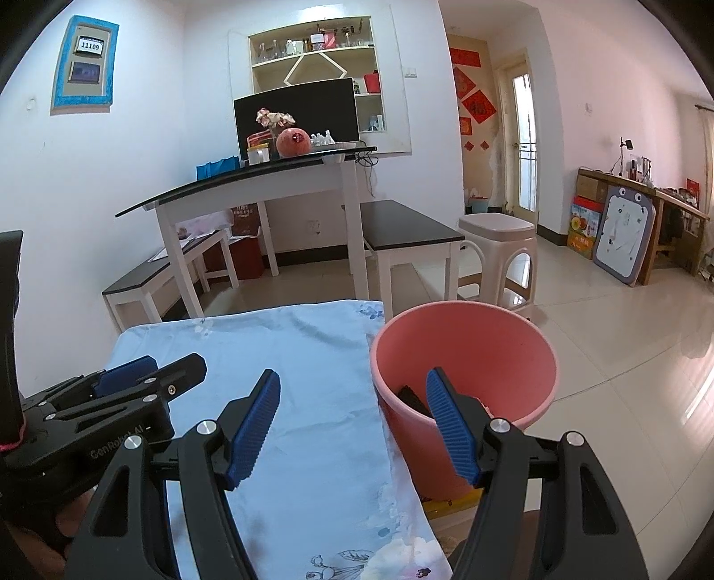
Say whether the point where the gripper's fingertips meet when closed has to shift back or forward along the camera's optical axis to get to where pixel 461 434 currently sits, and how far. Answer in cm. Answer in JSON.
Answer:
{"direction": "back", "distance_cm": 5.2}

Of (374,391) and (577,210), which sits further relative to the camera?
(577,210)

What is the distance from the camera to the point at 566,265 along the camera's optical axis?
63.61 inches

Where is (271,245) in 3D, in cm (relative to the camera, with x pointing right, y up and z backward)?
(-58.5, 40.1, -183.5)

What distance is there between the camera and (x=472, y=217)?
3.325 feet

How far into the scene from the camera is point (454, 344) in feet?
1.261

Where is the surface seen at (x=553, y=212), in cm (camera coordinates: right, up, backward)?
(182.2, 83.5, -194.6)

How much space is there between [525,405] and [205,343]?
0.489m

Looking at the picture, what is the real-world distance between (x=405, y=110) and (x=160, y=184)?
5.507 ft

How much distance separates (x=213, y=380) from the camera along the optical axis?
336mm

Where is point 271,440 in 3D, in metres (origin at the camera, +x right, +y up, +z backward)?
(-0.086, -0.142, -0.250)

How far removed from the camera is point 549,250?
188.4 centimetres

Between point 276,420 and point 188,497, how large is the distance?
247 mm

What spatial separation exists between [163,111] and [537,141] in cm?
308.2

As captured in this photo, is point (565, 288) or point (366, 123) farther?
point (366, 123)

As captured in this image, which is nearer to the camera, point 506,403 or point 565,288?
point 506,403

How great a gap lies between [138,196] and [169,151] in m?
0.474

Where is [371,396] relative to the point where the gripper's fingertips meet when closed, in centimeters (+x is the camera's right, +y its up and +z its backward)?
(1.7, -6.3, -14.9)

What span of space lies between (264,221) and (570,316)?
1.953 m

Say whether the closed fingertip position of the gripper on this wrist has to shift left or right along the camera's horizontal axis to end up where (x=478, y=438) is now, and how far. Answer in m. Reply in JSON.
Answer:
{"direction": "right", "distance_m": 0.036}

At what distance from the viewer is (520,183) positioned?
8.540 feet

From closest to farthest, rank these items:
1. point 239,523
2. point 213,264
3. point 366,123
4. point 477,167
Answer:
point 239,523 < point 366,123 < point 213,264 < point 477,167

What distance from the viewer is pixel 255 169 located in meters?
0.586

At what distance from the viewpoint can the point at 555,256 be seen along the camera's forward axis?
1.770 m

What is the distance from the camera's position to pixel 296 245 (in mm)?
1987

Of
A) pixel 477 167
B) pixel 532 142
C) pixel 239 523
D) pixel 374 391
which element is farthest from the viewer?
pixel 477 167

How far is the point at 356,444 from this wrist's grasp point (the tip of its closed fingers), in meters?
0.145
